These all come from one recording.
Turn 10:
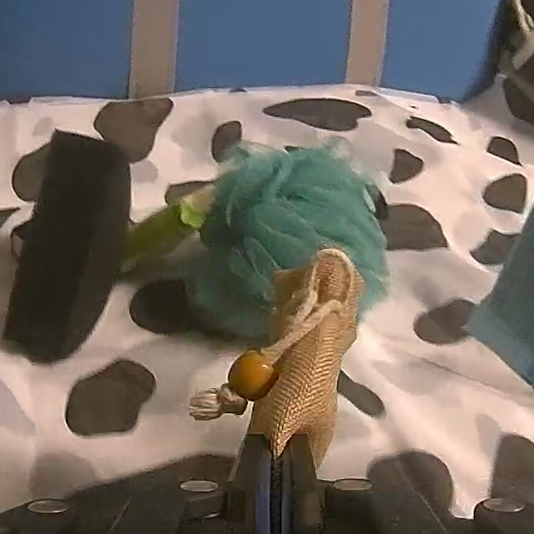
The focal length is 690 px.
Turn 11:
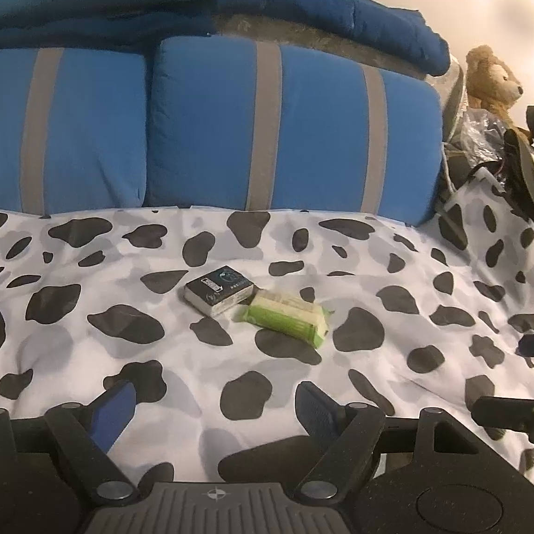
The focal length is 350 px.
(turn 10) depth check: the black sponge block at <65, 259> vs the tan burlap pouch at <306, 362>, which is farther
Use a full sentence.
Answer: Between the tan burlap pouch at <306, 362> and the black sponge block at <65, 259>, the one that lies farther from the camera is the black sponge block.
